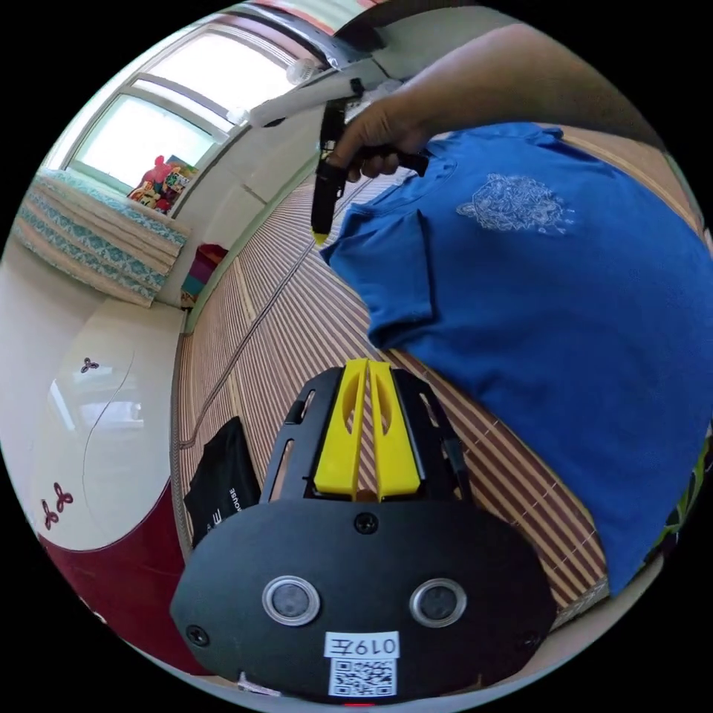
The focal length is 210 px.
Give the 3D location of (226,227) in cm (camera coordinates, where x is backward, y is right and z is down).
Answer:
(-128.7, -107.4, -109.6)

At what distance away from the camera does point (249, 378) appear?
0.489 metres

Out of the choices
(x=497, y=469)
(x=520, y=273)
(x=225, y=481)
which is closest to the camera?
(x=497, y=469)

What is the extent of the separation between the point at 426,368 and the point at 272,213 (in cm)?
138.3

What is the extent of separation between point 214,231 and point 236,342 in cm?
140.4

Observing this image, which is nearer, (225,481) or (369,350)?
(369,350)

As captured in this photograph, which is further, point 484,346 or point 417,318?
point 417,318

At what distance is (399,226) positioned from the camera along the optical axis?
31.4 centimetres

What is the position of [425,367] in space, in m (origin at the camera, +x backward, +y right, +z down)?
(-0.242, 0.080, 0.005)

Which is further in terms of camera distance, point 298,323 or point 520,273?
point 298,323

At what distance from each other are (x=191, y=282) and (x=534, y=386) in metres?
2.137

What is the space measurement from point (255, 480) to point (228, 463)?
10.9cm

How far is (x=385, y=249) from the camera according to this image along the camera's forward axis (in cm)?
31.8

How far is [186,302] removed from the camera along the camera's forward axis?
1.450 m

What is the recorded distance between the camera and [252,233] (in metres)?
1.122

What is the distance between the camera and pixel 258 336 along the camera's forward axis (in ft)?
1.762

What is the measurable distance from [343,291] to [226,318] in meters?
0.665

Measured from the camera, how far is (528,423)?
157mm

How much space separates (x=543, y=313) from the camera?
172 millimetres

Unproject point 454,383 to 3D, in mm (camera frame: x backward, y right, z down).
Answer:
(-214, 105, 23)

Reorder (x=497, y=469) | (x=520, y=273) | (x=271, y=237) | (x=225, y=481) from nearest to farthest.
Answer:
1. (x=497, y=469)
2. (x=520, y=273)
3. (x=225, y=481)
4. (x=271, y=237)

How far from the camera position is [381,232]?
1.113ft

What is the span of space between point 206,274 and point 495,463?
2.070m
